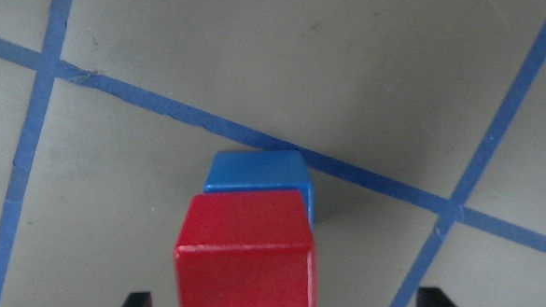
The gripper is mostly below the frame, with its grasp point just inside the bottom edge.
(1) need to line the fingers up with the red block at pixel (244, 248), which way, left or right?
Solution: left
